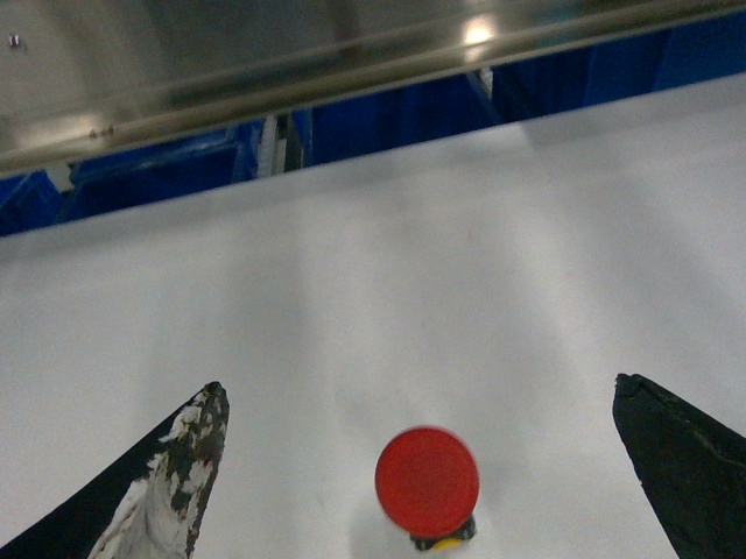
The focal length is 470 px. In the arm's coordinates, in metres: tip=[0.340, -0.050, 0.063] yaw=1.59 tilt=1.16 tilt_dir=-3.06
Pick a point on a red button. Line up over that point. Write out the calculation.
Red button: pixel (427, 480)
Going straight down, the gripper lands at: (446, 488)
Offset right in the image ~ -0.006 m
Offset up in the image ~ 0.003 m
Image right, in the arm's axes = (cos(yaw), sin(yaw)) = (cos(1.59), sin(1.59)) = (-0.019, 1.000)
Image up, in the arm's axes = (-sin(yaw), cos(yaw)) = (-1.000, -0.019)
Move = offset right * image right + offset up * image up = -0.006 * (-0.019, 1.000) + 0.003 * (-1.000, -0.019) = (-0.003, -0.006) m
New position = tip + move = (0.340, -0.050) + (-0.003, -0.006) = (0.337, -0.056) m
Distance to move = sqrt((-0.003)**2 + (-0.006)**2) = 0.007 m
Lined up before the move (within 0.02 m)? 0.007 < 0.02, so yes
